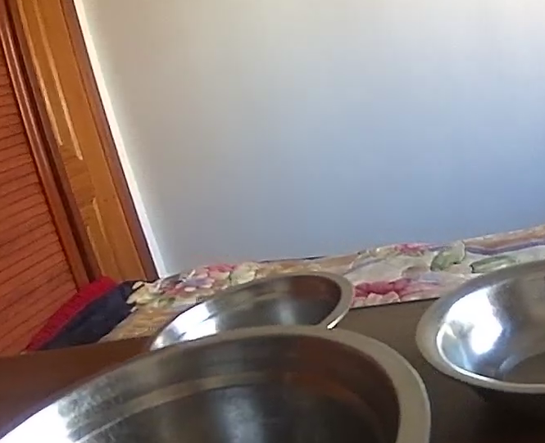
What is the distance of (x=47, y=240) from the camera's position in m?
1.298

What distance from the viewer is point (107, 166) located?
2.257 meters

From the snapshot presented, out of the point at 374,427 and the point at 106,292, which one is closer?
the point at 374,427

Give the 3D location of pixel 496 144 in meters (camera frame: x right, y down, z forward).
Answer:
(0.698, -0.266, 1.815)

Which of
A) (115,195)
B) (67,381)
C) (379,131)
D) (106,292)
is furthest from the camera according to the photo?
(115,195)

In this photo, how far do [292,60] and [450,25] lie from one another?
530 millimetres

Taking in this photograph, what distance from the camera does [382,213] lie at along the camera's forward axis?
2.025 meters

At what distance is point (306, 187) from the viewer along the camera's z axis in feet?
6.914

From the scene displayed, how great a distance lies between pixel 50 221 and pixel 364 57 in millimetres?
1117

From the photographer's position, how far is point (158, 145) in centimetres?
228.4

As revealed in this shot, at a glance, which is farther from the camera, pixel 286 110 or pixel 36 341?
pixel 286 110

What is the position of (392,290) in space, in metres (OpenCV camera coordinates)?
(0.229, 0.128, 1.123)

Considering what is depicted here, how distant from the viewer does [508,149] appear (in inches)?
70.93

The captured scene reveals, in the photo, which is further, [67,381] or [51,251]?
[51,251]

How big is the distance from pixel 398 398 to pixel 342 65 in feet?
6.237

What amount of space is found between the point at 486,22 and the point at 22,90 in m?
1.324

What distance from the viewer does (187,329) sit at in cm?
35.6

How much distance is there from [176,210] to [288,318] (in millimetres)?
2032

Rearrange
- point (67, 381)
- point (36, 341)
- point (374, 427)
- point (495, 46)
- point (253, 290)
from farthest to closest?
point (495, 46)
point (36, 341)
point (67, 381)
point (253, 290)
point (374, 427)

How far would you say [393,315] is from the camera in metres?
0.360

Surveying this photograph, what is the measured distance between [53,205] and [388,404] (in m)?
1.306

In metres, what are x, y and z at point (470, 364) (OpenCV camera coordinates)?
(0.087, 0.062, 0.249)

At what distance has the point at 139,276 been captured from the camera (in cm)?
231.2
